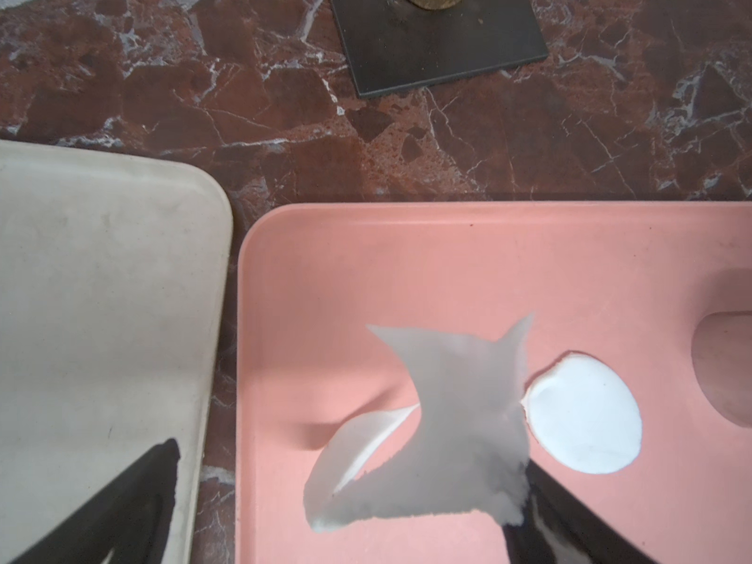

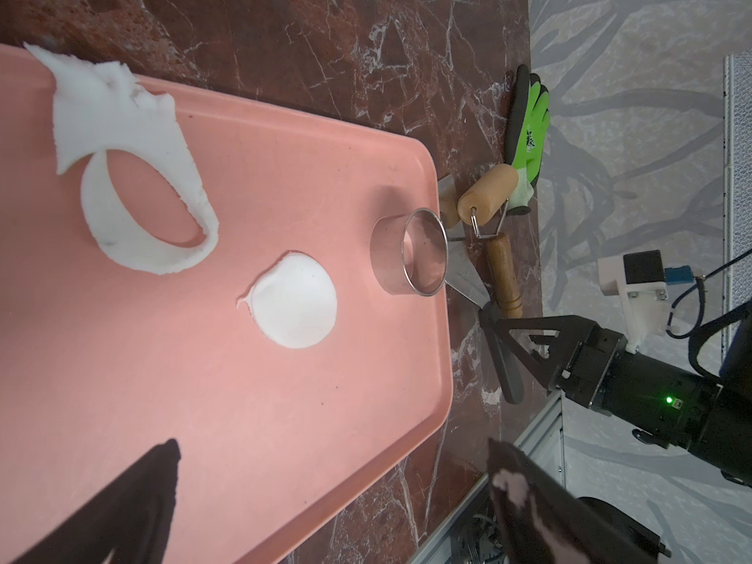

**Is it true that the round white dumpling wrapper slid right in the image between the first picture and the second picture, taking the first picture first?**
no

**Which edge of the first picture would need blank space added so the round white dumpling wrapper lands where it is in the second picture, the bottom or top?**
bottom

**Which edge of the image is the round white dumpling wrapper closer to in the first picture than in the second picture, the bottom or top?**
bottom

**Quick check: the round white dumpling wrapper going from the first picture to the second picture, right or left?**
left

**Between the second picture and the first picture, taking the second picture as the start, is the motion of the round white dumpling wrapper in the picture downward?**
yes

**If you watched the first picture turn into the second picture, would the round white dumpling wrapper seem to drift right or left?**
left

